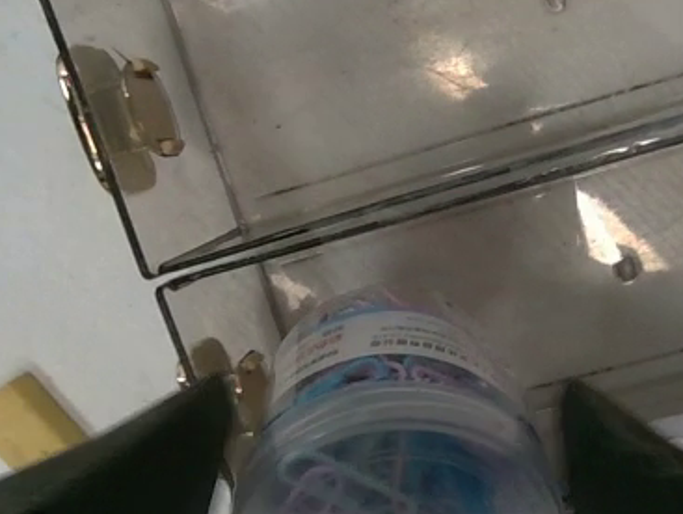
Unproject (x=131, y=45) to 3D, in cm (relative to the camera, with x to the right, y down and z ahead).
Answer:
(-5.3, -5.4, 19.8)

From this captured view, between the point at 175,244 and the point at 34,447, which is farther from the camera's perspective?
the point at 34,447

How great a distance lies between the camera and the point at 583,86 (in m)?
0.207

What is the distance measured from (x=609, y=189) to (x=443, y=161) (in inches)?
1.96

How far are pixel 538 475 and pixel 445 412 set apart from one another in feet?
0.068

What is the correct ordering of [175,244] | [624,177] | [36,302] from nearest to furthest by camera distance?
[175,244] → [624,177] → [36,302]

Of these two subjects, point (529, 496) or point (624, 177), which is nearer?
point (529, 496)

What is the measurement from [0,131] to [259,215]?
0.086m

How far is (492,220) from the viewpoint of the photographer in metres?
0.218

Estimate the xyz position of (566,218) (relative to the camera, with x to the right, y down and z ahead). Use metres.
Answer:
(0.068, -0.012, 0.214)

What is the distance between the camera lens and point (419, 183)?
221mm

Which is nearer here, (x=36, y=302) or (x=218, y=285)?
(x=218, y=285)

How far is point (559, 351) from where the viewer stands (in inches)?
8.70

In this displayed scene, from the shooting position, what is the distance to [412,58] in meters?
0.215

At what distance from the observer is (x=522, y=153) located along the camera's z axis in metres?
0.213

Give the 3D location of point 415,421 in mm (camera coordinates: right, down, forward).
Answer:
(13, 28, 122)

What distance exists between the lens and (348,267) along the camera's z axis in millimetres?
229

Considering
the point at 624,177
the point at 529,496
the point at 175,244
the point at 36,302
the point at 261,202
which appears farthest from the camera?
the point at 36,302

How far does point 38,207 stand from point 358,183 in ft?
0.340

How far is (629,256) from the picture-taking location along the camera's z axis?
0.212 meters

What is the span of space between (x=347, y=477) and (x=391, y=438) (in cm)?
1.1

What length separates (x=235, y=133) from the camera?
0.229 metres

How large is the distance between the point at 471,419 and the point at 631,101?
0.414 ft
